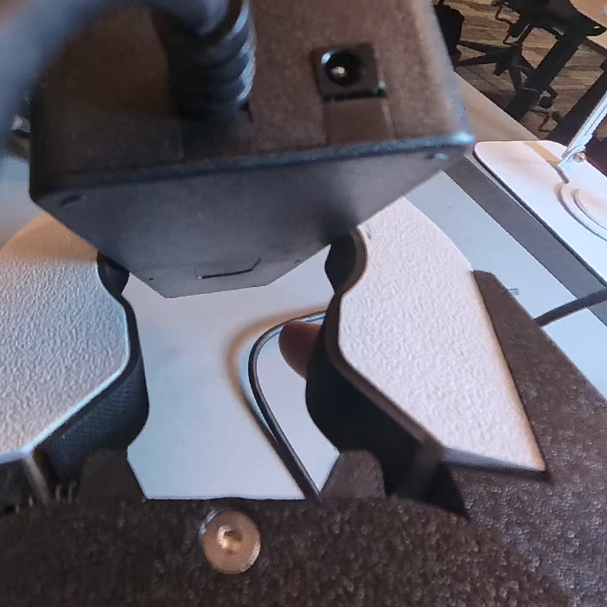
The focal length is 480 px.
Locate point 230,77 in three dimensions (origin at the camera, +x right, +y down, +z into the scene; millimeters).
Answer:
(-8, -23, 45)

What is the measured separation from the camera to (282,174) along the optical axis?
5.5 cm

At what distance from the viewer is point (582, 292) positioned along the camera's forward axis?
0.407 metres

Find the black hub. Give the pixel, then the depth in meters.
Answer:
(235, 127), 0.050 meters

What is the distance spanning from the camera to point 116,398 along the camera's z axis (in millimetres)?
70

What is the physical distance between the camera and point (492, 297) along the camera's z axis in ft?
0.304

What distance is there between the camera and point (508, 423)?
2.93 inches

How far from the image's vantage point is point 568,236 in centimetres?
44.7

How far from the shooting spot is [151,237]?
0.074 metres

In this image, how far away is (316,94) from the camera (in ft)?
0.170

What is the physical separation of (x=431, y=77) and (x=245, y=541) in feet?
0.182

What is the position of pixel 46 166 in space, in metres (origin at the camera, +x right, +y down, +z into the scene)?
(-0.028, -0.015, 0.047)
